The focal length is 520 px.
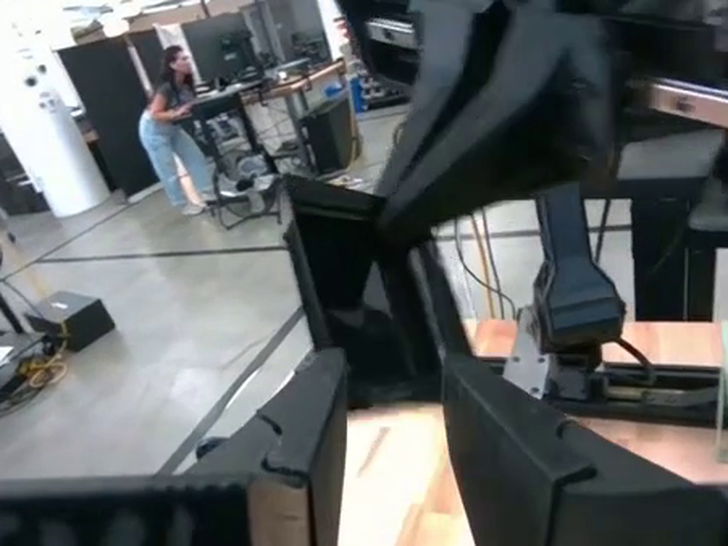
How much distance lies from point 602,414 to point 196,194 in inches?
180.32

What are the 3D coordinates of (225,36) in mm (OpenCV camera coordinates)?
(-1130, -1920, 4233)

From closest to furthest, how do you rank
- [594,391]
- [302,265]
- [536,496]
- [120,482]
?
[120,482] → [536,496] → [302,265] → [594,391]

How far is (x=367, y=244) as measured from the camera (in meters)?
0.166

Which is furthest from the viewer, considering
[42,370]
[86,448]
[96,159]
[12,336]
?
[96,159]

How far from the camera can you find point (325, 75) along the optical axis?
4.610 metres

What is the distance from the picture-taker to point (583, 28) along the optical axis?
0.142m

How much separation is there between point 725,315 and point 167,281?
128.73 inches

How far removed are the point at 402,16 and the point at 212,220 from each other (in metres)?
4.748

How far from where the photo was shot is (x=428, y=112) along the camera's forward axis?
0.171 metres

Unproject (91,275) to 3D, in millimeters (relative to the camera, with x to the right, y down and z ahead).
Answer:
(-2220, 19, 4180)

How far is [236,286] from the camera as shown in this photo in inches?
130.92

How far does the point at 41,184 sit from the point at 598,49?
615.4 cm

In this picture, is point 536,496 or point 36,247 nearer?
point 536,496

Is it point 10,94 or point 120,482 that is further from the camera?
point 10,94

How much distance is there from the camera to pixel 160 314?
128.69 inches

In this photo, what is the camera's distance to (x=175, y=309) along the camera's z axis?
326.8 cm

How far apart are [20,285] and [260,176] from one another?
82.89 inches

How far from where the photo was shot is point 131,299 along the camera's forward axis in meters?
3.572

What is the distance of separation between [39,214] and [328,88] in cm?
361.6

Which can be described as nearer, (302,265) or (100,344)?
(302,265)

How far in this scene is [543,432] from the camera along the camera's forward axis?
0.072 metres

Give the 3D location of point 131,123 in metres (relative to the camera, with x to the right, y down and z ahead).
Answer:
(-2.341, -1.502, 5.206)
